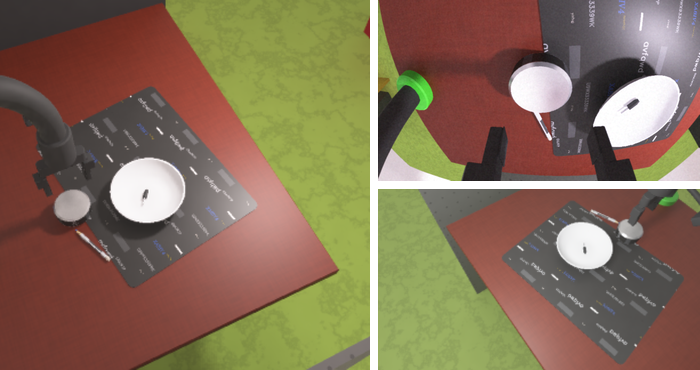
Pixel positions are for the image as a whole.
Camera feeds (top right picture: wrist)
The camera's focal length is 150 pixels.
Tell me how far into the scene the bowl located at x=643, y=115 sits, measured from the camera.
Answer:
About 26.8 cm from the camera.
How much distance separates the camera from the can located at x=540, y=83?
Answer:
Maybe 19.3 cm.
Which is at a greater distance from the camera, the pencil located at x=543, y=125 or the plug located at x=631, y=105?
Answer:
The pencil lies farther out.
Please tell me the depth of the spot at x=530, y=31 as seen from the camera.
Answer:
Roughly 18.8 cm.
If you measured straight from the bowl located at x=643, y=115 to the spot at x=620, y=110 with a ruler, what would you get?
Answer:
Around 6.5 cm, point to point.
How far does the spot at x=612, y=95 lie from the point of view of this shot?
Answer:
Looks like 20.1 cm.
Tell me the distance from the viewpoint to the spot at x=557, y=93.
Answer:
Roughly 20.2 cm.
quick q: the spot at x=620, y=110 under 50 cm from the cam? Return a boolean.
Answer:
True
